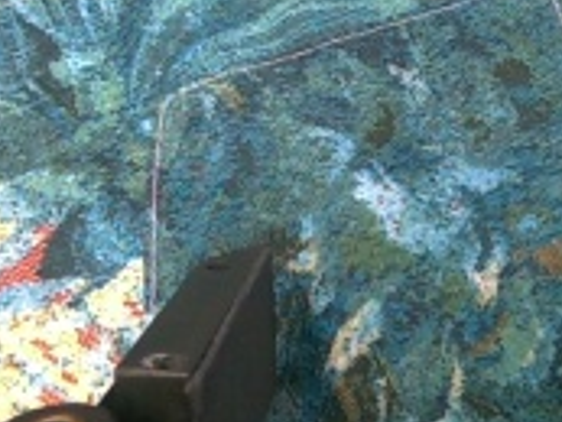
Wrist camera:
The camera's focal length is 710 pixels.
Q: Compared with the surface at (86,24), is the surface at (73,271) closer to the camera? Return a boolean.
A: true
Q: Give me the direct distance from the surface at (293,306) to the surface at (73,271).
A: approx 36 mm
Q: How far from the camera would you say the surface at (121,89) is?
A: 132 mm from the camera.
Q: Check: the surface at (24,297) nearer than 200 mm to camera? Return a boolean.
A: true
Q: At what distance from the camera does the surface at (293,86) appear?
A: About 128 mm from the camera.
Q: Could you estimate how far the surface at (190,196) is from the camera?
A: Depth: 121 mm.
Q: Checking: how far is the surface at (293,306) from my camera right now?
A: I'd say 110 mm.
